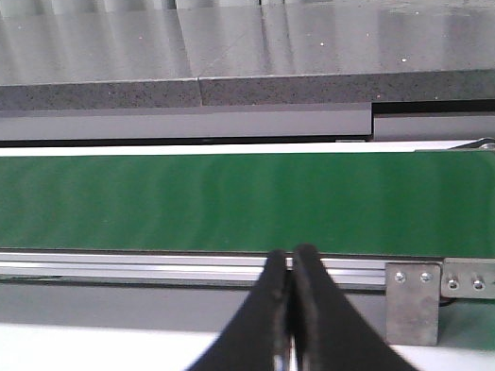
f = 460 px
* **the metal bracket depth (from camera):** 28.6 cm.
* **the metal bracket measured width:** 3.2 cm.
